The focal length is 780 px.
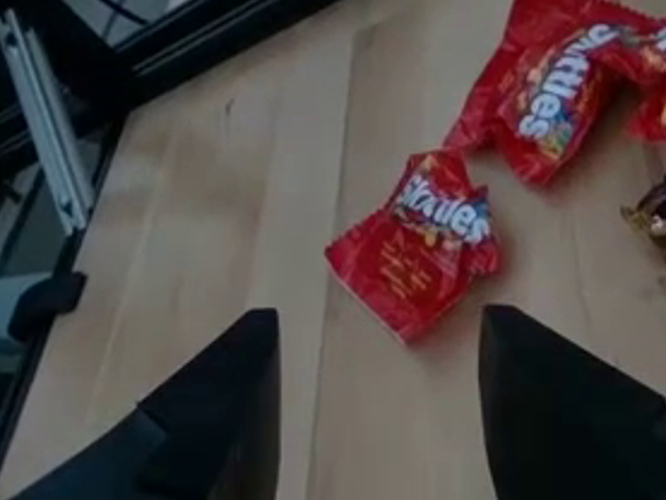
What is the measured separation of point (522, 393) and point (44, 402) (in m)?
0.370

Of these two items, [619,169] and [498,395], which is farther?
[619,169]

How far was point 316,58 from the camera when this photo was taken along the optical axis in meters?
0.447

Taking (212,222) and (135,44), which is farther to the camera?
(135,44)

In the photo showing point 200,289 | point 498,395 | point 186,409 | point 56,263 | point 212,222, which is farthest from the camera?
point 56,263

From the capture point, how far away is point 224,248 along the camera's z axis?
1.282 ft

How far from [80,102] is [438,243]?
350 mm

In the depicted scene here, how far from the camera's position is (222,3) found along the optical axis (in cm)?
52.1

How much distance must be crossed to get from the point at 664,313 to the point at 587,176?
6.5 cm

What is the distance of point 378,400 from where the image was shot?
28.4 cm

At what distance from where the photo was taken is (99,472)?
6.3 cm

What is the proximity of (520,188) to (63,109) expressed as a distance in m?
0.328

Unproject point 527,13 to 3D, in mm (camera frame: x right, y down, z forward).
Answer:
(79, -96, 316)

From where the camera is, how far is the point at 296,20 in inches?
19.12

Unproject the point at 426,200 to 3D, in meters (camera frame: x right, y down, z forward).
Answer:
(0.035, -0.019, 0.300)

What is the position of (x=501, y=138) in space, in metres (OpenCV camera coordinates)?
(0.065, -0.044, 0.306)

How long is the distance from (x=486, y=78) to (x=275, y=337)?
0.823 ft

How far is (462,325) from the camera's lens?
0.922 ft

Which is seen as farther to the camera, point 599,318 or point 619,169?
point 619,169

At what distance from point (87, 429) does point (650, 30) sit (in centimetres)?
29.7

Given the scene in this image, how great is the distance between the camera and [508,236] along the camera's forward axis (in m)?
0.292

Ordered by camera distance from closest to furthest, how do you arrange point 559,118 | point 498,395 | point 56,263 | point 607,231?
point 498,395 → point 607,231 → point 559,118 → point 56,263

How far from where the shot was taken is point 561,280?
26.8 centimetres
